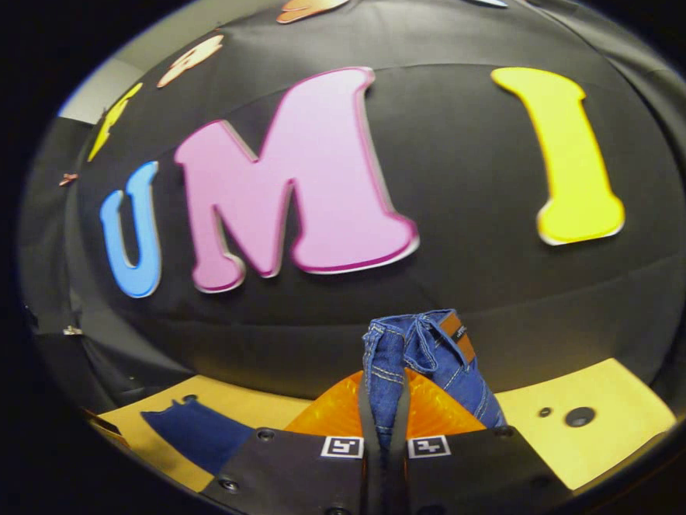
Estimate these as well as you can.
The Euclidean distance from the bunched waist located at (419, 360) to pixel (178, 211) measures 624 mm.
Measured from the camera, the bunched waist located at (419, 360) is 122 mm away.
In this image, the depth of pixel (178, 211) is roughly 509 mm.
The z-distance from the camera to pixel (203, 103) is 417 mm.
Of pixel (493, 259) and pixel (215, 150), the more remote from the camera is pixel (215, 150).
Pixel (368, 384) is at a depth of 107 mm.
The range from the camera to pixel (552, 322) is 320 mm.
